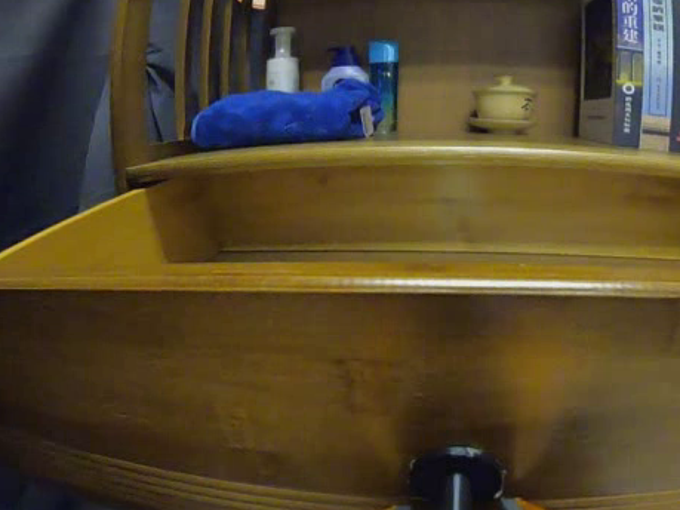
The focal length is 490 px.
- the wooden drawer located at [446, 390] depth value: 13.1 centimetres.
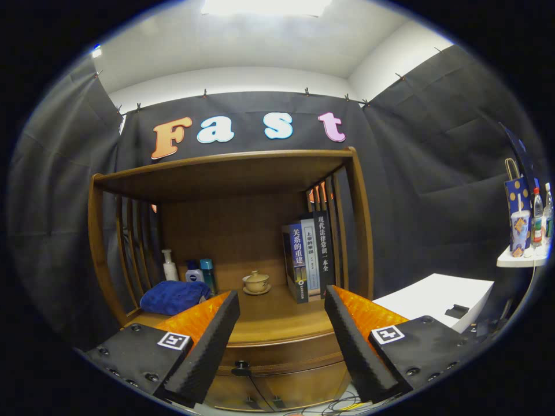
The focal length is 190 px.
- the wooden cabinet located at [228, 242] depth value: 67.5 centimetres.
